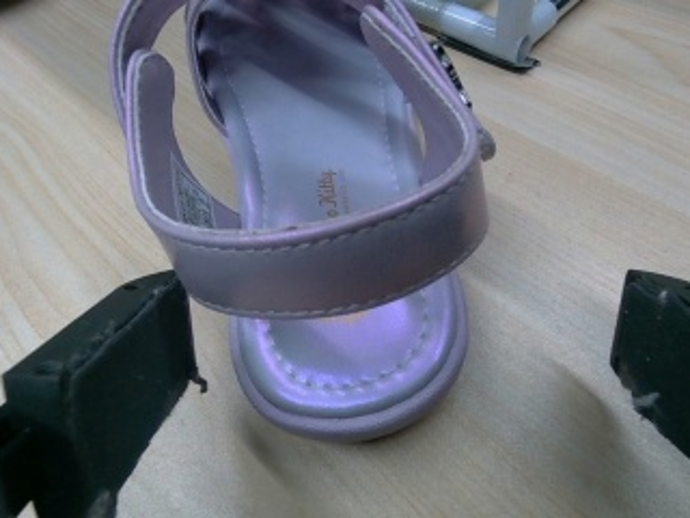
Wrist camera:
> whether point [456, 406] is farther from the viewer than point [410, 247]
True or false?
True.
> Depth estimate for point [190, 152], please.
16.4 cm.
> From the camera, how far is point [145, 244]?
14.4 cm.
> What depth would a depth sensor at the camera report for point [266, 184]?
11.8 cm.
> What's nearer the camera in this picture, point [173, 471] or point [583, 72]?
Point [173, 471].
> Determine the distance from point [410, 247] to point [190, 152].
12.0 cm.
> How far are point [173, 471] and point [145, 244] from each other?
6.8 cm.
> Estimate how far point [583, 72] lies from point [456, 406] in the physical scene.
12.9 cm.
